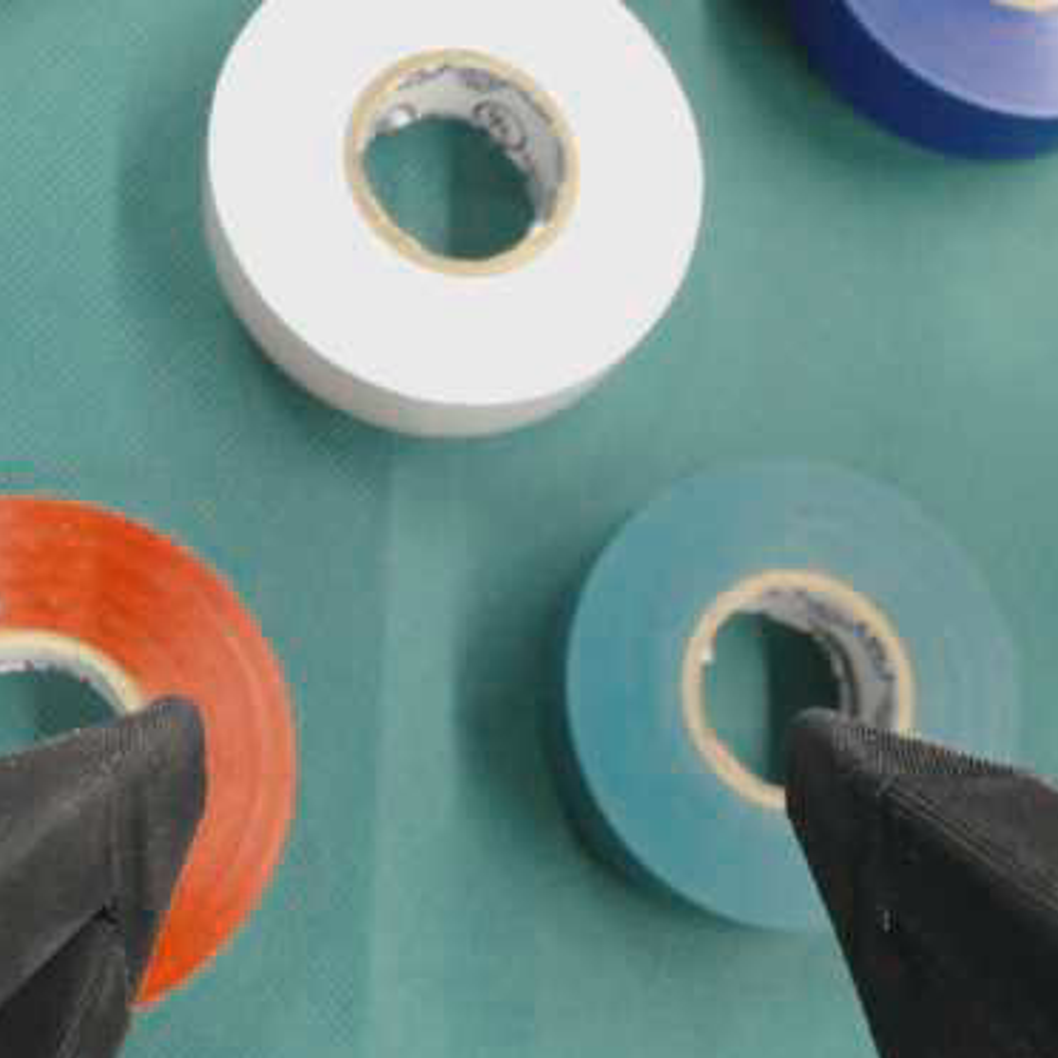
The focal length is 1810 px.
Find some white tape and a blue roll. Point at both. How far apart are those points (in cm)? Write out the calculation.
White tape: pixel (410, 339), depth: about 27.0 cm
Blue roll: pixel (814, 547), depth: about 27.7 cm
Gap across the image: about 6.9 cm
Depth gap = 27.7 - 27.0 = 0.7 cm
Distance = sqrt(gap across the image^2 + depth gap^2) = sqrt(6.9^2 + 0.7^2) = 6.9 cm
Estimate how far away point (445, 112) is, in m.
0.29
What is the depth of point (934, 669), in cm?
27.9
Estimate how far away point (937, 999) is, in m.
0.14
